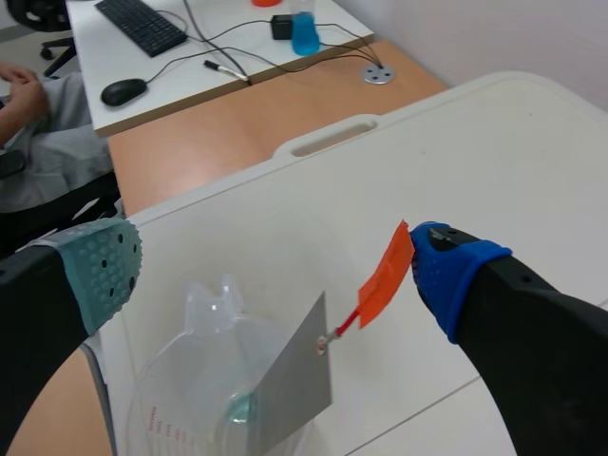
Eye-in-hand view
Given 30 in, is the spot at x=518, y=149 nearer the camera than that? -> yes
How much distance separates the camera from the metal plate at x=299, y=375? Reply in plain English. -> The metal plate at x=299, y=375 appears at a camera distance of 18 cm.
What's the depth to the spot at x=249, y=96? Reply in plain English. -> In this image, the depth of the spot at x=249, y=96 is roughly 82 cm.
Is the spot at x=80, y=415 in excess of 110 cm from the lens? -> no
